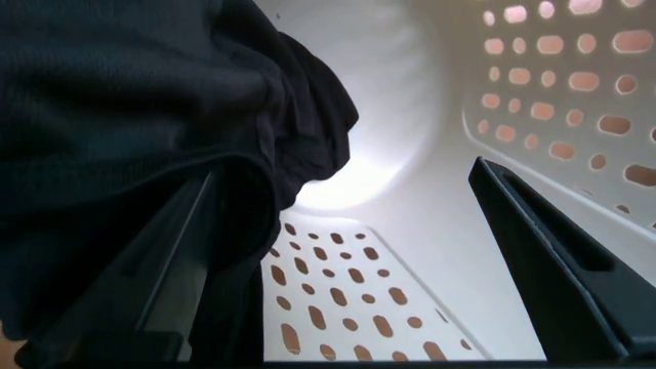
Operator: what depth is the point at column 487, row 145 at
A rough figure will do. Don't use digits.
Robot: Thirty-eight centimetres.
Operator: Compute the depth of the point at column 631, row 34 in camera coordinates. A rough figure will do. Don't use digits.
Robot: Twenty-five centimetres.
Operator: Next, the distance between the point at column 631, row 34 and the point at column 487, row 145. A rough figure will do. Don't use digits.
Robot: Fifteen centimetres.
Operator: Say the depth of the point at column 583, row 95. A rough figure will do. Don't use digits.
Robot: Twenty-nine centimetres.
